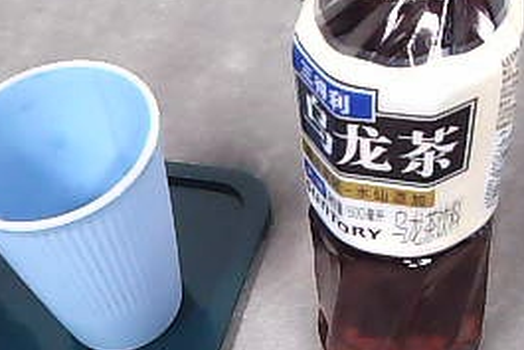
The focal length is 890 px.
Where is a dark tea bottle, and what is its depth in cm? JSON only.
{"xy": [410, 30], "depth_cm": 22.2}
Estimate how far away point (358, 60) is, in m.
0.227
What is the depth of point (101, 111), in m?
0.358
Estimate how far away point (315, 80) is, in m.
0.240
